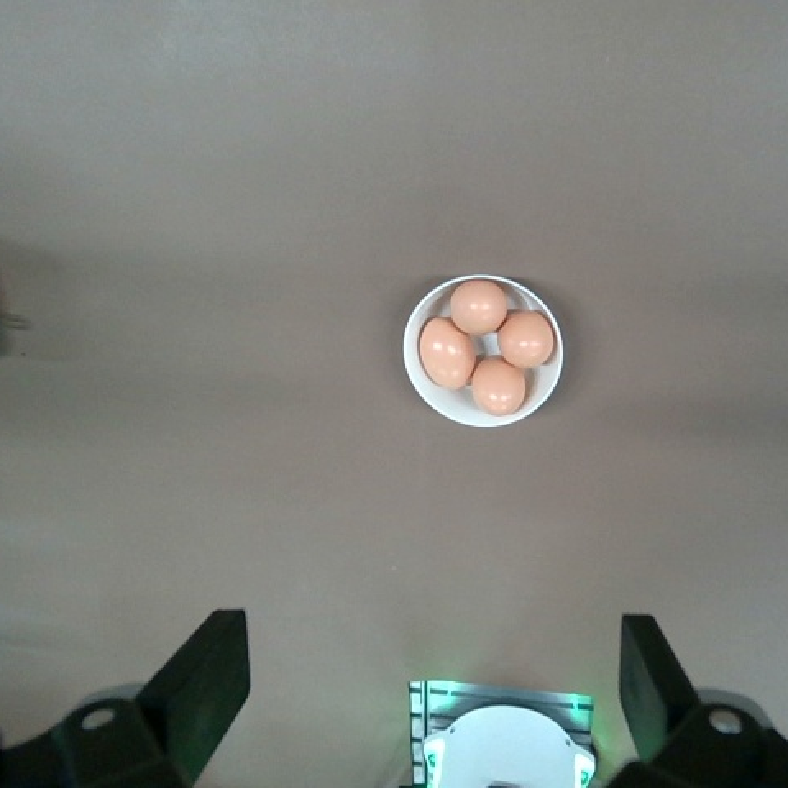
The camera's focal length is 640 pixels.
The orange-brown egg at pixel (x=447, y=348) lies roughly 0.331 m from the fingertips.
